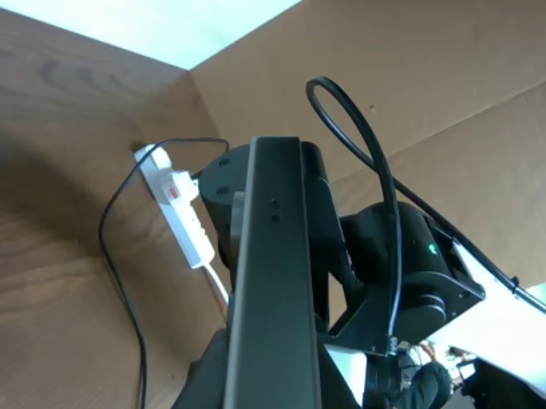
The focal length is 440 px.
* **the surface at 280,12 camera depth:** 99.7 cm
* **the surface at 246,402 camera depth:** 6.2 cm
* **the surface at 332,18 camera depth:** 96.6 cm
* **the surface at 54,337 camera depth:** 40.8 cm
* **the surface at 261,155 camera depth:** 11.4 cm
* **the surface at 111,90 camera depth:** 70.6 cm
